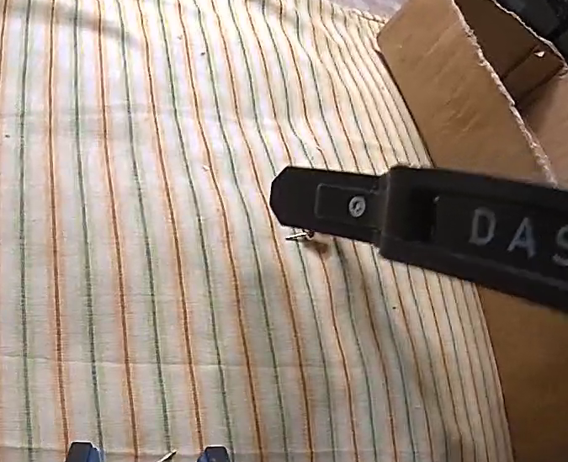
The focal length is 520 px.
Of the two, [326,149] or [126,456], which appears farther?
[326,149]

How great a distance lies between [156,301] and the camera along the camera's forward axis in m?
0.146

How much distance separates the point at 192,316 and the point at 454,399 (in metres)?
0.116

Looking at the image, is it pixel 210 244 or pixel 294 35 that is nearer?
pixel 210 244

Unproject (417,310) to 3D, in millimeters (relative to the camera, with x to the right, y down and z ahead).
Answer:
(55, 30, 205)

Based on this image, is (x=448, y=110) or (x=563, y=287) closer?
(x=563, y=287)

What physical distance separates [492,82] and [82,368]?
0.204 metres

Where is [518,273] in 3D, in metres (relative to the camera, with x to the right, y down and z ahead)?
(0.038, 0.005, 0.076)

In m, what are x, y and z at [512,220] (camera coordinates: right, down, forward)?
(0.037, -0.003, 0.078)

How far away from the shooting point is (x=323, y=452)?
0.502 ft

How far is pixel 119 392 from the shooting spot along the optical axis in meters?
0.128

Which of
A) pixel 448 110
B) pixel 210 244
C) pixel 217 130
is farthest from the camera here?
pixel 448 110

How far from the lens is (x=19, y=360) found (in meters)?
0.117

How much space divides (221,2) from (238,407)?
0.189 meters

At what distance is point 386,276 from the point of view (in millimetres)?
203

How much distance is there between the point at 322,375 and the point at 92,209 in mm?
90

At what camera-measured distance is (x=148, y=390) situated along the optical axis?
0.434ft

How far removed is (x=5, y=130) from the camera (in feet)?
0.485

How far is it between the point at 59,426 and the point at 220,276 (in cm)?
6.8

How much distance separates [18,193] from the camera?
140 millimetres

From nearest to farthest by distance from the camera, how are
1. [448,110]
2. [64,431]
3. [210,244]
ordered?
[64,431], [210,244], [448,110]

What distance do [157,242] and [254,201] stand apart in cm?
4.3

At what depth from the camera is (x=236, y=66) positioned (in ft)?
0.718
